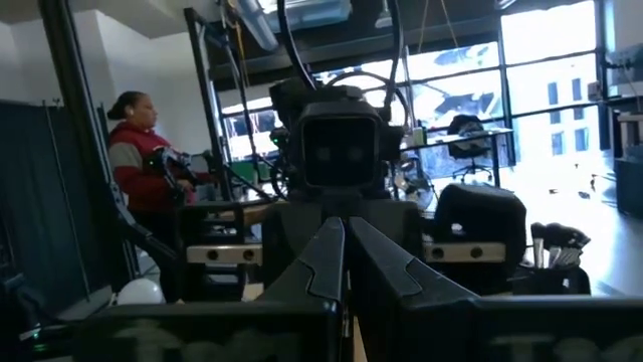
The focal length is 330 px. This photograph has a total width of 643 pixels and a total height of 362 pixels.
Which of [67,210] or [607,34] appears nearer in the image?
[67,210]

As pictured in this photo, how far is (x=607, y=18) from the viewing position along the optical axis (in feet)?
11.579

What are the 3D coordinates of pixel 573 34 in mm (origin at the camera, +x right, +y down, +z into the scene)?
(3022, -1706, 3852)

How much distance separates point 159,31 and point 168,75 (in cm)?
48.4

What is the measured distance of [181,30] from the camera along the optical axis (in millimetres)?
3688

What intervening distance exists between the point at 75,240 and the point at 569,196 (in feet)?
15.525

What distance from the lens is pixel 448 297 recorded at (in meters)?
0.059

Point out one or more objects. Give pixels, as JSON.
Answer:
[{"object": "person", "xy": [136, 160]}]

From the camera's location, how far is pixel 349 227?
0.319ft

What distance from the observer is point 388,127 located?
184 millimetres

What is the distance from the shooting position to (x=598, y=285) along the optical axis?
1883 millimetres

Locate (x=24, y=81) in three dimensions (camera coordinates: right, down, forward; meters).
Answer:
(-2.294, -0.746, 2.518)

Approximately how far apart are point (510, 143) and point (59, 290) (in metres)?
4.873

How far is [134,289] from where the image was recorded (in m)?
0.477

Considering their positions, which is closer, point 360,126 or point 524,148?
point 360,126

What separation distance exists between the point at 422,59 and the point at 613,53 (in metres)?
1.872

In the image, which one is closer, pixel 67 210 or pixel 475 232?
pixel 475 232

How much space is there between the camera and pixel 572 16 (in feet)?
12.552
